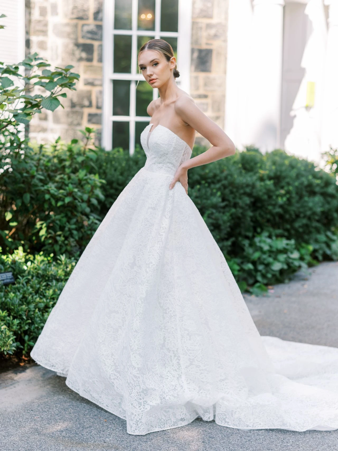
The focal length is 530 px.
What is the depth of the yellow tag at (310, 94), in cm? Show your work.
Edge pixels: (311, 81), (309, 108)
True size ≈ 38.9 cm
Apparent size = sqrt((311 - 309)^2 + (108 - 81)^2) = 27 px
Distance = focal length * true size / apparent size = 530 * 38.9 / 27 = 763.6 cm
